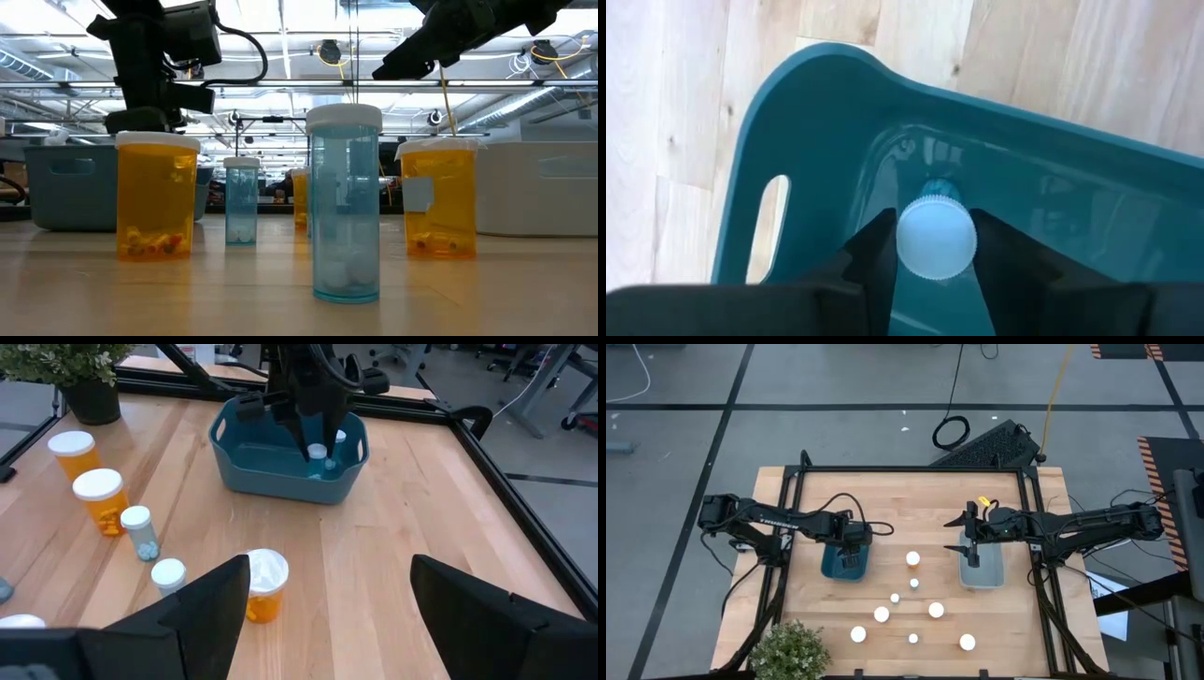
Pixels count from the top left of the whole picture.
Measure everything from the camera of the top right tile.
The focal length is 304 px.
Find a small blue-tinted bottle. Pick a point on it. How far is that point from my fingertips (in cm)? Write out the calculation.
Where the fingertips would meet: pixel (935, 223), depth: about 11.0 cm
Small blue-tinted bottle: pixel (935, 237), depth: about 9.5 cm
Ahead = object depth - fingertip depth = 9.5 - 11.0 = -1.5 cm
Right of the fingertips: about -0.1 cm
Down from the fingertips: about 0.2 cm
Straight-line distance = sqrt(ahead^2 + right^2 + down^2) = sqrt((-1.5)^2 + (-0.1)^2 + 0.2^2) = 1.5 cm
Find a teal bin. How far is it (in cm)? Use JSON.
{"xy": [821, 111], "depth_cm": 10.7}
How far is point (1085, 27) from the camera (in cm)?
13.6
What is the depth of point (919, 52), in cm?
15.4
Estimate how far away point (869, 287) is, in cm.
6.2
